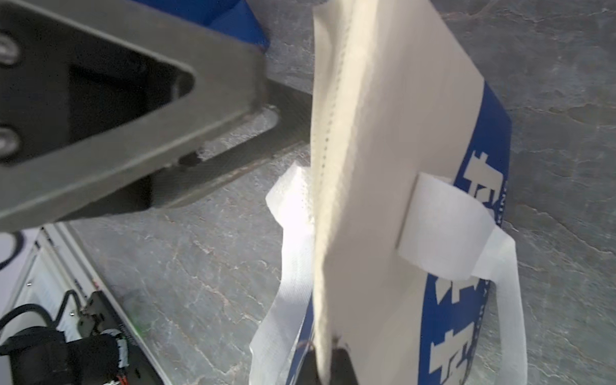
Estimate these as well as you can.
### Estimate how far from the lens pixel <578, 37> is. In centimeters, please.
28 cm

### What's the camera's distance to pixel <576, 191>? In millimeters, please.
269 mm

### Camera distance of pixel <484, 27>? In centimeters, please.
32 cm

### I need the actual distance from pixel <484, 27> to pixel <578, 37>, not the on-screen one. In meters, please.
0.08 m

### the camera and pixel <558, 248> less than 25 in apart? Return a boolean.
True

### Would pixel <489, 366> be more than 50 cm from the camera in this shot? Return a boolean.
False

